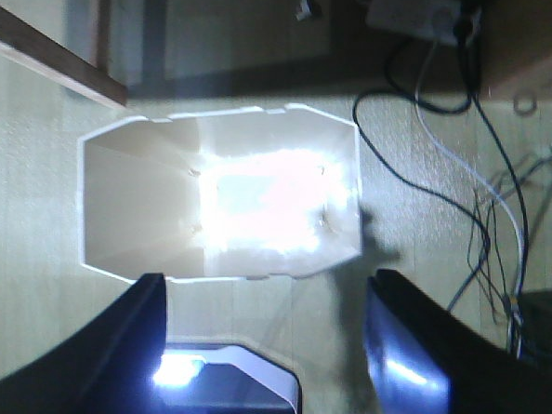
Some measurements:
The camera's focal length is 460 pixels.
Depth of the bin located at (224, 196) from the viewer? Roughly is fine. 0.94 metres from the camera.
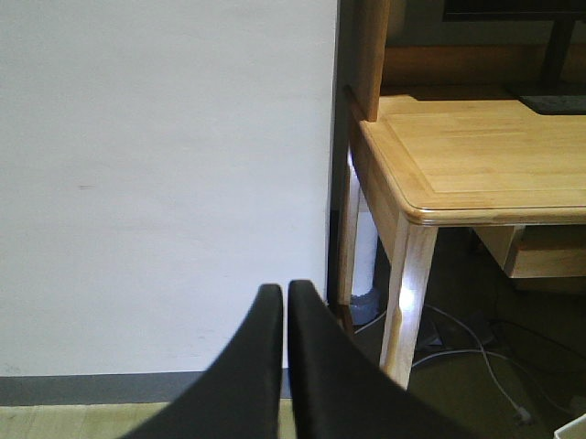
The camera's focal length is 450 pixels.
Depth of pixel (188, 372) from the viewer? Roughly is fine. 1.09 metres from the camera.
